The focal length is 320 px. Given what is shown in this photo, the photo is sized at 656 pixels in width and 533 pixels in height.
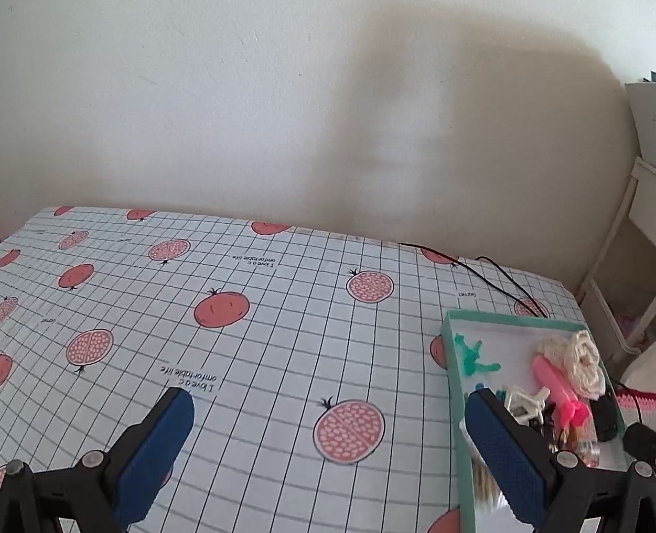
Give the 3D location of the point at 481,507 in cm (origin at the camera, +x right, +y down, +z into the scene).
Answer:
(13.4, 20.3, 19.7)

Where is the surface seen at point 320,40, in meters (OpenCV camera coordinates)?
(-0.011, -0.362, 0.422)

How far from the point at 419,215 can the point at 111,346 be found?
1.707ft

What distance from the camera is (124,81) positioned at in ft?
1.631

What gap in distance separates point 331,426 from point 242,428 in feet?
0.269

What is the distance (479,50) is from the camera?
1.228ft

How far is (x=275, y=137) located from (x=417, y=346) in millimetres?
414

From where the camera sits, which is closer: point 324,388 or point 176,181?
point 324,388

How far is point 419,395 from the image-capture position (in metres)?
0.298

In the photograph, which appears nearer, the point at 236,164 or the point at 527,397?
the point at 527,397

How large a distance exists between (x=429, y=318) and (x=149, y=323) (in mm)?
350

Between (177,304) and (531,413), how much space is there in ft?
1.369

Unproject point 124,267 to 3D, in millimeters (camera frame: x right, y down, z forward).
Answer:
(-317, -7, 432)

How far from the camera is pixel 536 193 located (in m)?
0.478

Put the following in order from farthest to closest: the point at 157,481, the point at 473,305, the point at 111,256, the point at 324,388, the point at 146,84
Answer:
the point at 146,84, the point at 111,256, the point at 473,305, the point at 324,388, the point at 157,481

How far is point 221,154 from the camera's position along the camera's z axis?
22.28 inches

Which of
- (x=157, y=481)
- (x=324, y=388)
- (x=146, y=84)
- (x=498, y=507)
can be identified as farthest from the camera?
(x=146, y=84)

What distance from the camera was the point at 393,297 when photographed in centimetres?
41.7

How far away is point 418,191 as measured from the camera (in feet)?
1.760

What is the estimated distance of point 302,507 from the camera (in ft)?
0.665

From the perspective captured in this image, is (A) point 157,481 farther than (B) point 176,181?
No

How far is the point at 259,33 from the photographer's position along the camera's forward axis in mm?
427

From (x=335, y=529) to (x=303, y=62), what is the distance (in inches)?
23.49
